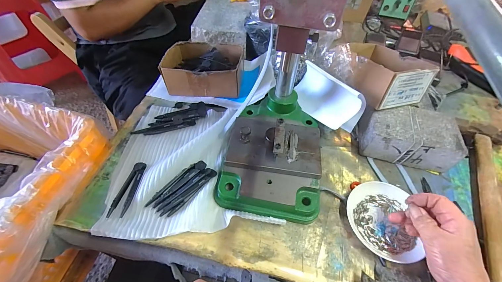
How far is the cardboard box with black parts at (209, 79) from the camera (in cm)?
52.9
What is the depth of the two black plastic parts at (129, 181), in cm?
36.8
